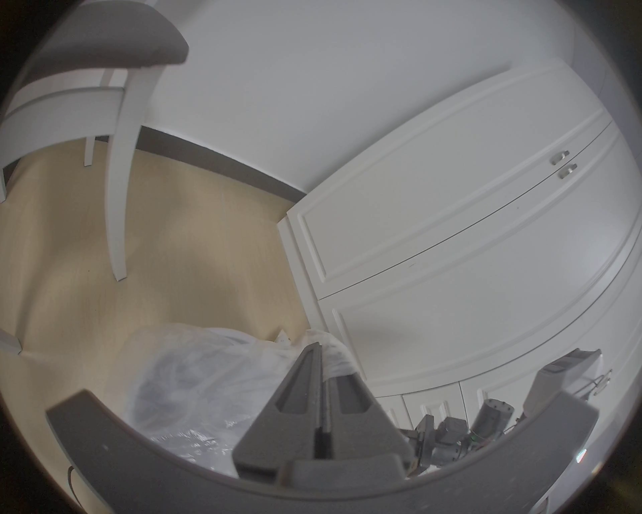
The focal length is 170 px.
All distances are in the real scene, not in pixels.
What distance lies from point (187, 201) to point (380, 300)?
694 mm

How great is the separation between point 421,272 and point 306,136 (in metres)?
0.665

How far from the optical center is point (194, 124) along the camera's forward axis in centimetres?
39.7

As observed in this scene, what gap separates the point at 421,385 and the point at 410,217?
51.4 centimetres

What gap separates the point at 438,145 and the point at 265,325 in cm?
78.1

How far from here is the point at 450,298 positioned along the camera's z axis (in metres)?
0.392

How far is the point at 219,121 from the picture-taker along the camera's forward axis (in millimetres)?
429

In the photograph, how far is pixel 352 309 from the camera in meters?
0.554

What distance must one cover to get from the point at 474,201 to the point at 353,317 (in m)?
0.504

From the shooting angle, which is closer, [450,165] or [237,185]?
[450,165]

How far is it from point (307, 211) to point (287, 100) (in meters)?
0.418

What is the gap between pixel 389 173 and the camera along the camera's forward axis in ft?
1.639

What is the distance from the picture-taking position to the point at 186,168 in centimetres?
50.0

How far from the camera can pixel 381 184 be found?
51.5 centimetres

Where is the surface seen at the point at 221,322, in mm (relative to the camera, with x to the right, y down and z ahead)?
(-263, 174, 404)

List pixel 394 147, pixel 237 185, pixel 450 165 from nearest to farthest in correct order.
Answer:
pixel 450 165, pixel 394 147, pixel 237 185

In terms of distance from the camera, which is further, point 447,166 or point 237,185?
point 237,185

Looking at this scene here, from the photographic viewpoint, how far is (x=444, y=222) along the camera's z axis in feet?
1.342

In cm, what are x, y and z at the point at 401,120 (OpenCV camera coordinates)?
(38.7, -65.1, 64.4)

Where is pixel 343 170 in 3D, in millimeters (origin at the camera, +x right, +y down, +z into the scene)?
(85, -319, 592)

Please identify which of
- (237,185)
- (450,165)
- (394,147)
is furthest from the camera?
(237,185)

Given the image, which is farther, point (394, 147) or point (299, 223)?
point (299, 223)

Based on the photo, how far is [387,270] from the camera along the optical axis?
1.628 ft
